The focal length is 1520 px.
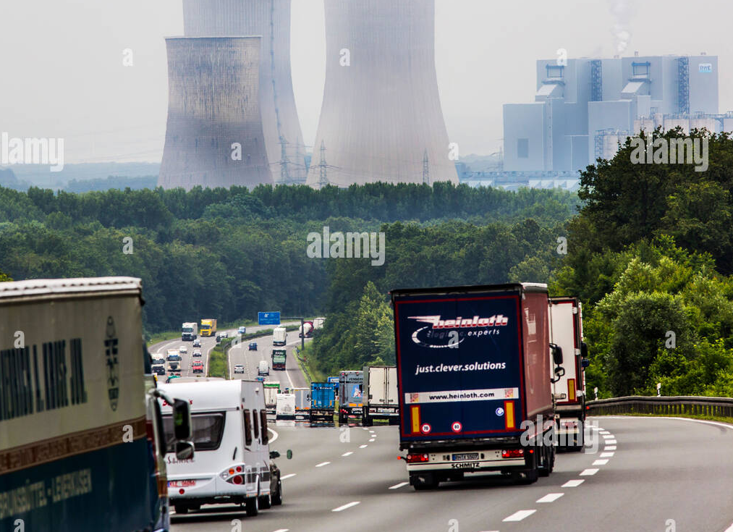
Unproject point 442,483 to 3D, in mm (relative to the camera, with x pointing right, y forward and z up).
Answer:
(1307, 26204, -3747)

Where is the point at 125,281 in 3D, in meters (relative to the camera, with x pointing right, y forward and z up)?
(-1.88, 11.87, -0.12)

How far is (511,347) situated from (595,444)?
1182cm

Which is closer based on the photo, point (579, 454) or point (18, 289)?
point (18, 289)

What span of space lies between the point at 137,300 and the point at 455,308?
38.8 feet

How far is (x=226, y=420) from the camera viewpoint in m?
22.7

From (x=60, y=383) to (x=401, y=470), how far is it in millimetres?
21919

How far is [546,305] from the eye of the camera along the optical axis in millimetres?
26430

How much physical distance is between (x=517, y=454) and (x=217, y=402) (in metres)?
4.74

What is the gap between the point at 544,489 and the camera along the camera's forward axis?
23.1 m

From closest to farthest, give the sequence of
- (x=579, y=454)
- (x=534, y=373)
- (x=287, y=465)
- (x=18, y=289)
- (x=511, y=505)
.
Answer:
1. (x=18, y=289)
2. (x=511, y=505)
3. (x=534, y=373)
4. (x=579, y=454)
5. (x=287, y=465)

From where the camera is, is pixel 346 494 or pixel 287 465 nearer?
pixel 346 494

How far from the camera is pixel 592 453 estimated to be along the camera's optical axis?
103 ft

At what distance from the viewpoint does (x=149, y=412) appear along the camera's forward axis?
12.2 m

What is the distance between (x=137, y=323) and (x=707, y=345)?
57.7m

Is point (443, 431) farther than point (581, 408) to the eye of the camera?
No

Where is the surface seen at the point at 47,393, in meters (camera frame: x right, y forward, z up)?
(-2.08, 9.91, -0.83)

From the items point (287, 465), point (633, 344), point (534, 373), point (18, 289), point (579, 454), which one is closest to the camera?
point (18, 289)

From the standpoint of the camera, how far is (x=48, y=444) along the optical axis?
985 centimetres

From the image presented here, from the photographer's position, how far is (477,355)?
23.5 m

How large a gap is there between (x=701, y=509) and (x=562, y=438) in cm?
1501

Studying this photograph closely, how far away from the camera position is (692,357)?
227 ft

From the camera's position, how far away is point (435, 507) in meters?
21.2
